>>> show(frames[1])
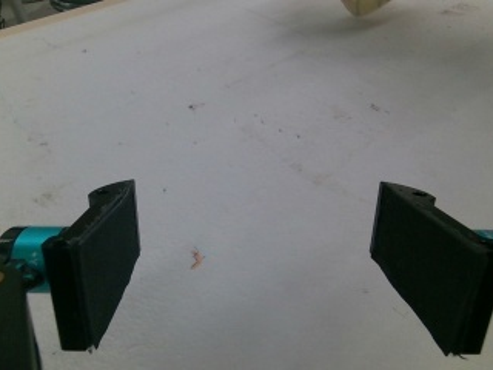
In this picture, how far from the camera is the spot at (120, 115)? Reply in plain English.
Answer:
From where the picture was taken, the spot at (120, 115) is about 10.3 inches away.
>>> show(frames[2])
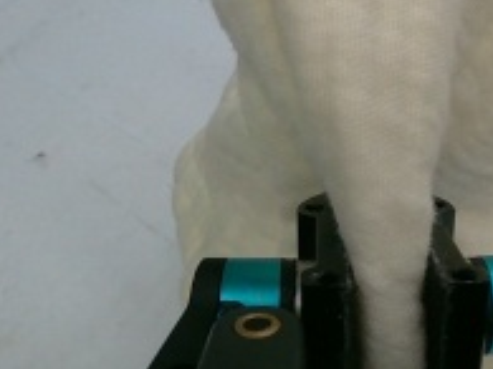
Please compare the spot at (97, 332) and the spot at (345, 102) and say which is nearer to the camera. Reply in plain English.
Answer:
For the spot at (97, 332) versus the spot at (345, 102), closer to the camera is the spot at (345, 102).
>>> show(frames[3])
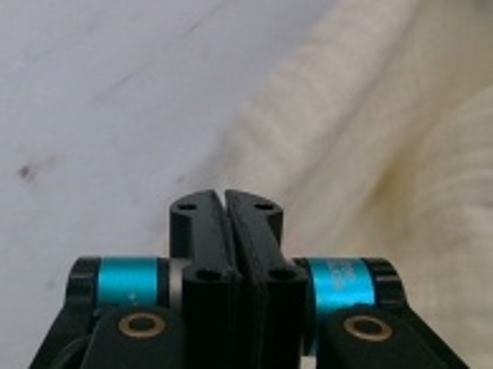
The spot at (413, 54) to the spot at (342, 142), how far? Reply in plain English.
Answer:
The segment joining the spot at (413, 54) and the spot at (342, 142) has a length of 1.9 inches.
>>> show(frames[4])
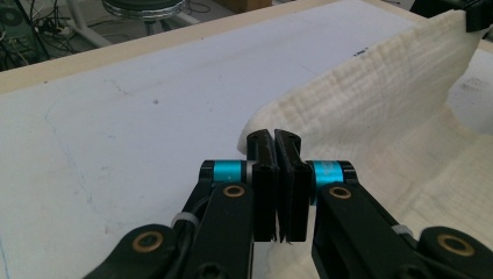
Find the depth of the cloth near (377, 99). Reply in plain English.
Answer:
Looking through the camera, the cloth near (377, 99) is about 7.7 inches away.
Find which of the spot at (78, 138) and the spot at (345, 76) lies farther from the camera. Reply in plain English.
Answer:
In terms of distance to the camera, between the spot at (78, 138) and the spot at (345, 76) the larger belongs to the spot at (78, 138).
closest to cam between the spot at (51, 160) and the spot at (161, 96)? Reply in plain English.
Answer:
For the spot at (51, 160) versus the spot at (161, 96), closer to the camera is the spot at (51, 160).
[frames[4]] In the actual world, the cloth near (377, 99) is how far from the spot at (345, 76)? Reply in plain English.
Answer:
The distance separating the cloth near (377, 99) and the spot at (345, 76) is roughly 1.6 inches.
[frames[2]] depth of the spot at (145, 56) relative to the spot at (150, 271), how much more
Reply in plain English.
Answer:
The front-to-back separation from the spot at (150, 271) back to the spot at (145, 56) is 4.4 inches.
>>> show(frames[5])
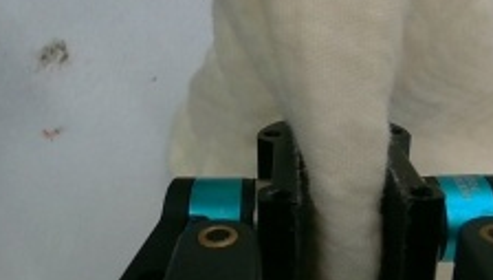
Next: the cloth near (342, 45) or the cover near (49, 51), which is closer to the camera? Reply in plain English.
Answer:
In the depth comparison of the cloth near (342, 45) and the cover near (49, 51), the closer one is the cloth.
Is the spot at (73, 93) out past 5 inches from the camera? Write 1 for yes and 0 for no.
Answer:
1
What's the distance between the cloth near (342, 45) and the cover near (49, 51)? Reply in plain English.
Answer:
Taking depth into account, the cloth near (342, 45) and the cover near (49, 51) are 9.0 inches apart.
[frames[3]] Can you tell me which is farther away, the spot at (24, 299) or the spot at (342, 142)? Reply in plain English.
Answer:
Between the spot at (342, 142) and the spot at (24, 299), the one that lies farther from the camera is the spot at (342, 142).
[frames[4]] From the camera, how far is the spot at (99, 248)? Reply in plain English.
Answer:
Along the camera's viewing axis, the spot at (99, 248) is 6.5 inches out.
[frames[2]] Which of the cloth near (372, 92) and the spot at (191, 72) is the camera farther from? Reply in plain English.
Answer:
Of the cloth near (372, 92) and the spot at (191, 72), the camera is farther from the spot at (191, 72).
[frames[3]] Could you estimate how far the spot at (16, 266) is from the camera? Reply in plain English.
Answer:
The distance between the lens and the spot at (16, 266) is 6.4 inches.
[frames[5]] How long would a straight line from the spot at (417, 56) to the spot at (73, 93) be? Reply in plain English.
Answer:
A straight line from the spot at (417, 56) to the spot at (73, 93) would be 7.0 inches long.
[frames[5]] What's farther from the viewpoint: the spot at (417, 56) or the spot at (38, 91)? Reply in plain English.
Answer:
Checking the spot at (417, 56) against the spot at (38, 91), the farther from the camera turns out to be the spot at (38, 91).
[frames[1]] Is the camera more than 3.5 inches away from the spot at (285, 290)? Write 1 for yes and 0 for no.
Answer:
1
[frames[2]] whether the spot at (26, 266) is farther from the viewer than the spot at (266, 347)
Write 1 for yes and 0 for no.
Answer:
1
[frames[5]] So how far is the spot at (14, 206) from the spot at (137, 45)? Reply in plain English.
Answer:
distance from the spot at (14, 206) to the spot at (137, 45) is roughly 3.8 inches
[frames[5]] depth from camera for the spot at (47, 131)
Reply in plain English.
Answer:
The depth of the spot at (47, 131) is 9.2 inches.
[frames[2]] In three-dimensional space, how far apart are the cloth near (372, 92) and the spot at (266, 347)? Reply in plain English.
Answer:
The real-world distance between the cloth near (372, 92) and the spot at (266, 347) is approximately 1.6 inches.
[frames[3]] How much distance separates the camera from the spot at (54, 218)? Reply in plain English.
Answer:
The spot at (54, 218) is at a depth of 6.9 inches.
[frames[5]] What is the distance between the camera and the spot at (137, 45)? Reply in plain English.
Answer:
The spot at (137, 45) is at a depth of 9.9 inches.
